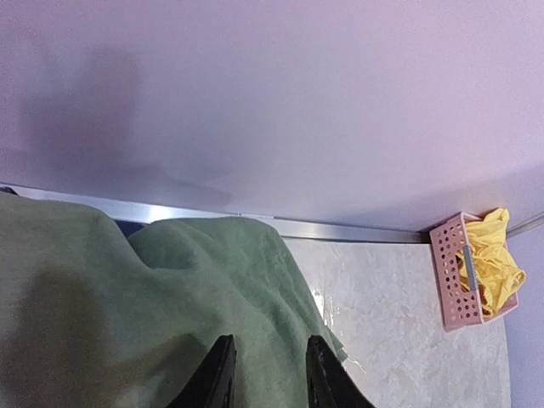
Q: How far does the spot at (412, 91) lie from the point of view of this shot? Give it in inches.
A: 6.6
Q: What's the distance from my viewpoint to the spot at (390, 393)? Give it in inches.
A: 12.5
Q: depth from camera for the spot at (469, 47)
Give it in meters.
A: 0.129
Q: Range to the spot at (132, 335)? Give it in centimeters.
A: 9.1
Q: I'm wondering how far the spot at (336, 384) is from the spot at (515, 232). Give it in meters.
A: 0.946
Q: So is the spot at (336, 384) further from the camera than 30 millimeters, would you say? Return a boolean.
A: True
